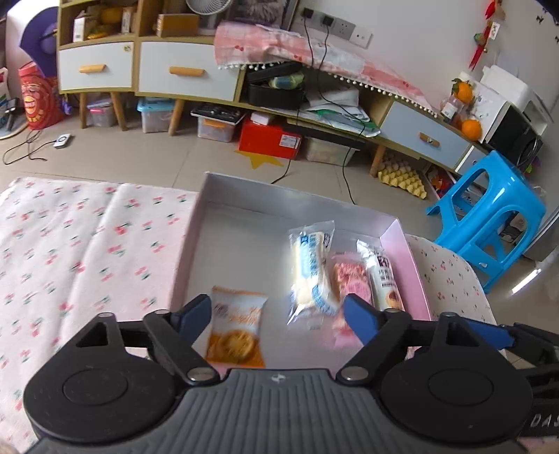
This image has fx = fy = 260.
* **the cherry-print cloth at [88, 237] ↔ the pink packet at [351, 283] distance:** 0.279m.
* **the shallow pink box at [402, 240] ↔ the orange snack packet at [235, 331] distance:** 0.227m.
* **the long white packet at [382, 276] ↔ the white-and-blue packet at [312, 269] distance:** 0.085m.
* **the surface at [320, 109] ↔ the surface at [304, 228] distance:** 0.700m.
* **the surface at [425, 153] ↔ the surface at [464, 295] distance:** 0.830m.
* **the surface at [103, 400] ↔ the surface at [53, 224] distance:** 0.282m.
